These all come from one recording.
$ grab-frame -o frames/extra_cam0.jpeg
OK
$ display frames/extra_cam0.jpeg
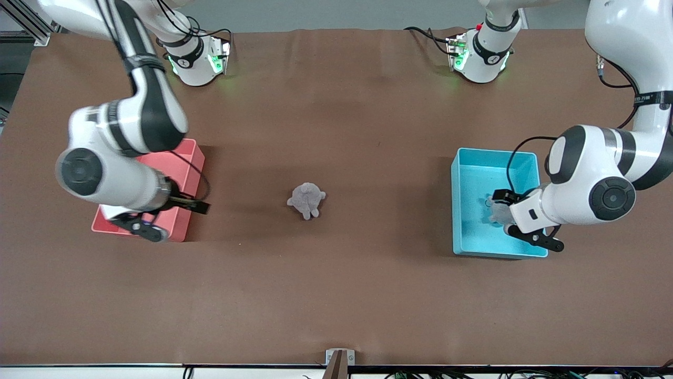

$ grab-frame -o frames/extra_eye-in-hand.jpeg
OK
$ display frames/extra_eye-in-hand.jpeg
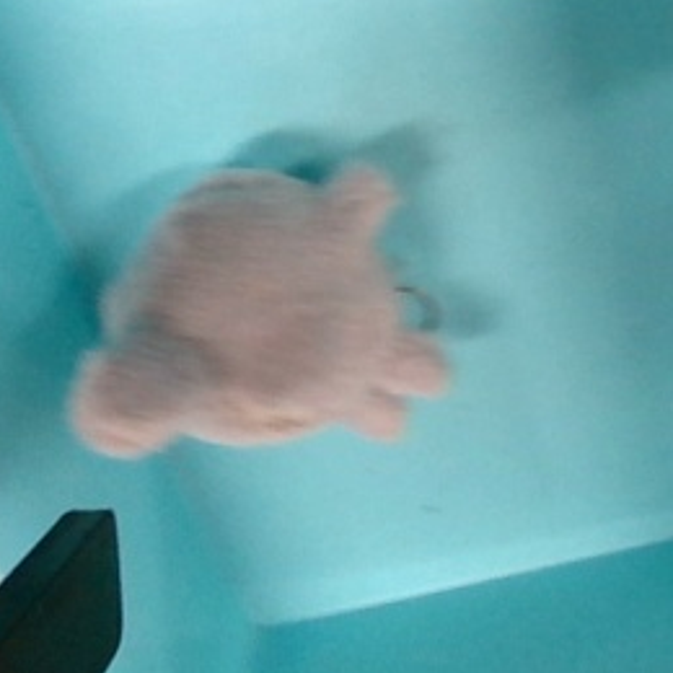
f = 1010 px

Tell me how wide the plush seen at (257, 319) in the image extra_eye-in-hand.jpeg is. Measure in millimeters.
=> 89 millimetres
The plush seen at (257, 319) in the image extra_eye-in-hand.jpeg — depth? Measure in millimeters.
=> 280 millimetres
